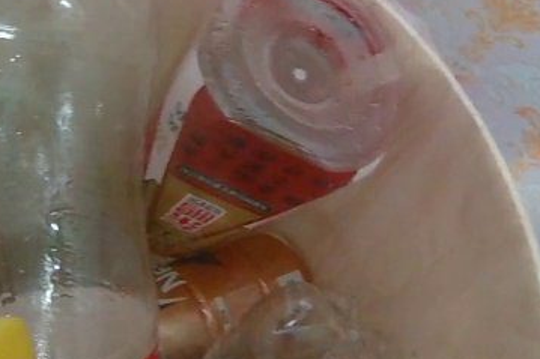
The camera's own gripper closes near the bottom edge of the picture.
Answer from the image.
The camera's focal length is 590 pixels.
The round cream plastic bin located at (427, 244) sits 11.9 cm from the gripper's fingertips.
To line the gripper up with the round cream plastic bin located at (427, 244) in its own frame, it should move 3.5 cm to the right and 5.4 cm down.
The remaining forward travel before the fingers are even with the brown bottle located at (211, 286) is 11.3 cm.
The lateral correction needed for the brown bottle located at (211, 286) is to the left.
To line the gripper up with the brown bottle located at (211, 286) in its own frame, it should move 4.5 cm to the left and 8.5 cm down.
